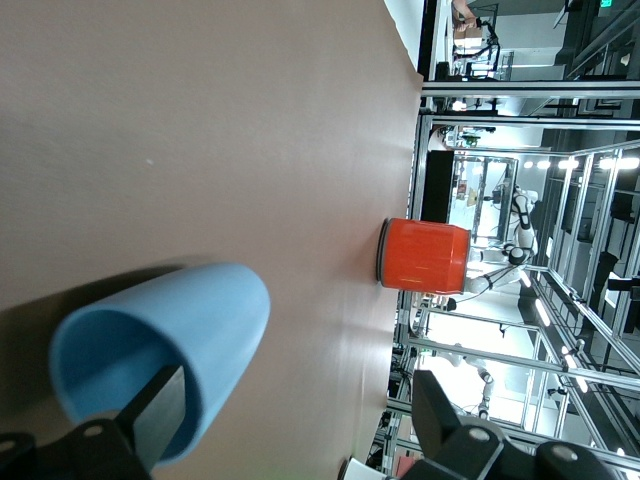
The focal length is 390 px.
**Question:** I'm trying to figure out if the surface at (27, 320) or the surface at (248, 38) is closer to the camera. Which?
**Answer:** the surface at (27, 320)

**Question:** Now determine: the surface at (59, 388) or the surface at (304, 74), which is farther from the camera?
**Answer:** the surface at (304, 74)

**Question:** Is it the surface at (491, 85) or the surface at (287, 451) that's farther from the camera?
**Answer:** the surface at (491, 85)

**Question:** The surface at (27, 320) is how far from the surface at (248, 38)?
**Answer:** about 24.3 cm

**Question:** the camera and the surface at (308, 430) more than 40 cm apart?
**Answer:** yes

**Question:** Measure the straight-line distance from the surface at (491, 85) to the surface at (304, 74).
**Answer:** about 99.6 cm

